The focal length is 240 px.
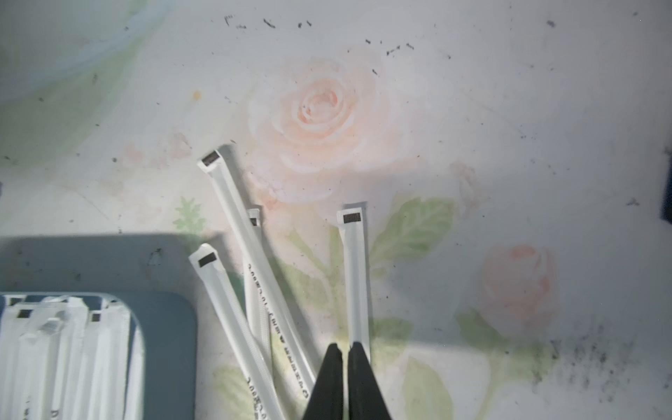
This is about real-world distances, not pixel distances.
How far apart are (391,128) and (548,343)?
0.144m

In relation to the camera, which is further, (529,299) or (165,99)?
(165,99)

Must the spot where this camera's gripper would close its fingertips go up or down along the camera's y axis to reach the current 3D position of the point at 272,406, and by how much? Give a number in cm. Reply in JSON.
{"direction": "down", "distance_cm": 5.3}

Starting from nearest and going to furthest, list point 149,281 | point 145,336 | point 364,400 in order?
point 364,400 → point 145,336 → point 149,281

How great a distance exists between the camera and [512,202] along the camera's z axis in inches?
5.41

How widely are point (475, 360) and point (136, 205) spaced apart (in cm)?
23.4

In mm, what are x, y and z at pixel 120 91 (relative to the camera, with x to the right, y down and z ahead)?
(-161, -87, 174)

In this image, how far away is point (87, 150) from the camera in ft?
0.566

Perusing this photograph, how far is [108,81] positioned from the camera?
176mm

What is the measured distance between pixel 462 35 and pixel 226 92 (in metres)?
0.160

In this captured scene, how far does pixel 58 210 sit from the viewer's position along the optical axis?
0.171m

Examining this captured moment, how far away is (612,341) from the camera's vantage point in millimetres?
126

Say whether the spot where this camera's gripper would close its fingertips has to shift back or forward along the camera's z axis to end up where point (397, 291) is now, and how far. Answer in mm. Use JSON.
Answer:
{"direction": "forward", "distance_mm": 45}

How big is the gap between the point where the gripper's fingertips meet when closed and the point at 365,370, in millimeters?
20

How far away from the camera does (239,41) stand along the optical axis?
167 mm

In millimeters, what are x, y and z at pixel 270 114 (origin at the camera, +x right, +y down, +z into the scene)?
(-46, -64, 159)

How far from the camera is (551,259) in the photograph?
0.133 metres

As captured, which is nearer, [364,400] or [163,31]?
[364,400]

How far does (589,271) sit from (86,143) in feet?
1.102

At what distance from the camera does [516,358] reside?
0.130m

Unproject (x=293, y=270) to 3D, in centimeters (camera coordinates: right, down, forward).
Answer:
(-2.8, 3.1, 14.7)

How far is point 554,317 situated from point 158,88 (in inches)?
11.37

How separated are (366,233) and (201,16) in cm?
18.9

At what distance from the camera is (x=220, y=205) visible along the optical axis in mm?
156

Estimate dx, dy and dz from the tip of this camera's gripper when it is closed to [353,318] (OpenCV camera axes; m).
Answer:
(0.008, 0.005, 0.045)

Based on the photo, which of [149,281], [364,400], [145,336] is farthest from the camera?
[149,281]

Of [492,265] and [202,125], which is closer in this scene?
[492,265]
